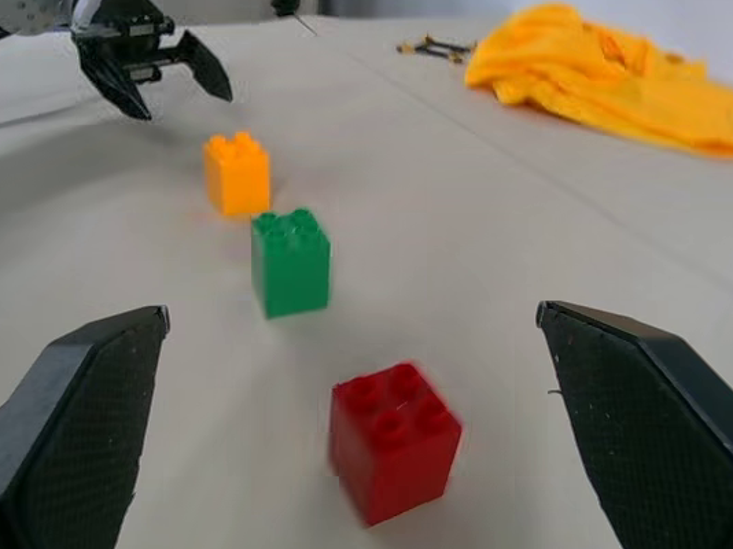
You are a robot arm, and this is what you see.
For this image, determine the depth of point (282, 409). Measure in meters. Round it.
Looks like 0.22 meters.
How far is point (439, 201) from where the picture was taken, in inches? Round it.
15 inches, roughly.
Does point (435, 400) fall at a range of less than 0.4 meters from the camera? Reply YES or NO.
YES
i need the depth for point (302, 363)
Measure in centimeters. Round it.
Somewhere near 24 centimeters.
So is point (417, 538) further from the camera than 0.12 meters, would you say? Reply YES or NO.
YES
